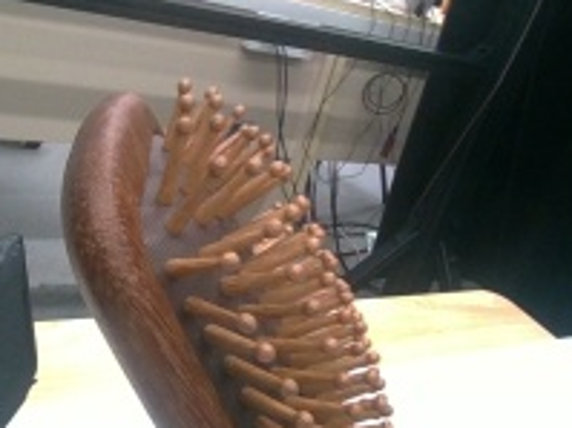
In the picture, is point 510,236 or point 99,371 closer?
point 99,371

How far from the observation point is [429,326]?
1.670 ft

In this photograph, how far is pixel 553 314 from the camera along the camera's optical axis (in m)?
1.42

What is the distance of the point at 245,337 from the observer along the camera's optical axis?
0.325ft

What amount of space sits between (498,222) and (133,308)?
1.50m

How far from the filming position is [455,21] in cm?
128.7

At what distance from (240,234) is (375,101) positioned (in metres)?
1.58

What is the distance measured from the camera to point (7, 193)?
1697mm

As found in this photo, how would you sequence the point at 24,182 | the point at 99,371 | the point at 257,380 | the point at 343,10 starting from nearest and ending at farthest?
the point at 257,380, the point at 99,371, the point at 343,10, the point at 24,182

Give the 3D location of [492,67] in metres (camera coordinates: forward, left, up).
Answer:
(1.305, -0.424, 0.302)

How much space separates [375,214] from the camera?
1.94 metres

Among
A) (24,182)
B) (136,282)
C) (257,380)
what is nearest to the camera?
(136,282)

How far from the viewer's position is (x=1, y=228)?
5.055ft

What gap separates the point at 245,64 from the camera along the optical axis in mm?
1425

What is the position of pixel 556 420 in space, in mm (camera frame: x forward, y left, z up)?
(421, -180, -138)

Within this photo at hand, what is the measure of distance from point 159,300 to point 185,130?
0.083 ft

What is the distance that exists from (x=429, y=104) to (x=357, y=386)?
51.53 inches

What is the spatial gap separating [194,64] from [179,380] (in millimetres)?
1338

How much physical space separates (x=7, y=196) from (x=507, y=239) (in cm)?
131.3

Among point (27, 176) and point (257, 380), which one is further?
point (27, 176)

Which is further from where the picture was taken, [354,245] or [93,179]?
[354,245]

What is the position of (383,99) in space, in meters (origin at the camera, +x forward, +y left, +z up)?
(1.639, -0.252, 0.299)

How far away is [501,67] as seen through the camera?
1.29 meters
